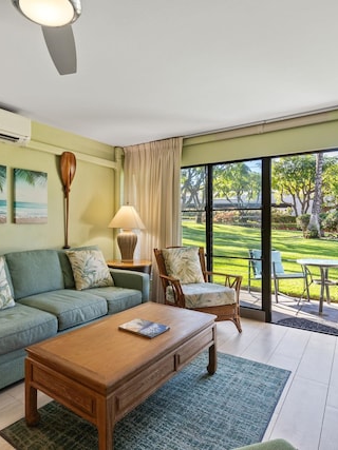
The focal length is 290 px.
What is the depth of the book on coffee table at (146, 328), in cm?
199.8
